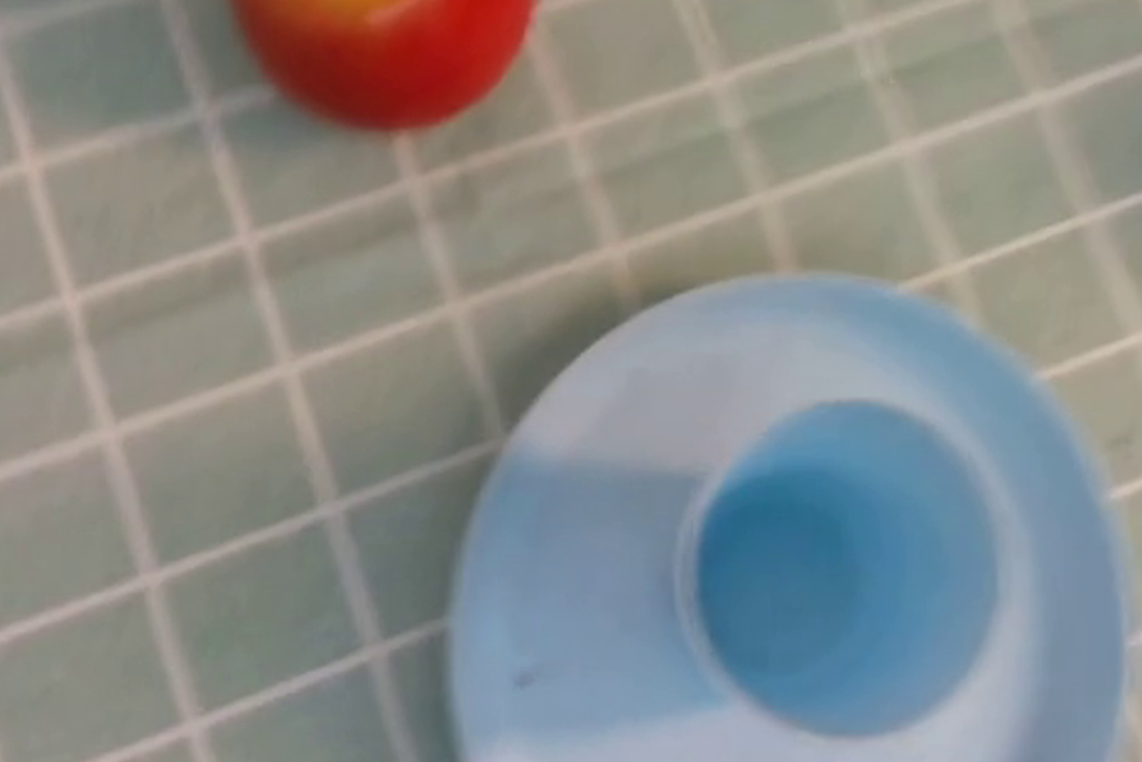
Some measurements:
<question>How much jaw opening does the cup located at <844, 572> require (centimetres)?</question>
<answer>8.9</answer>
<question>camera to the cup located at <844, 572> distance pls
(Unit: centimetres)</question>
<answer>43.5</answer>
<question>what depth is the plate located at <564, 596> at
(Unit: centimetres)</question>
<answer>43.3</answer>
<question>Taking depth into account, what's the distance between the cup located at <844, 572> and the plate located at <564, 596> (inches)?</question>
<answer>3.2</answer>
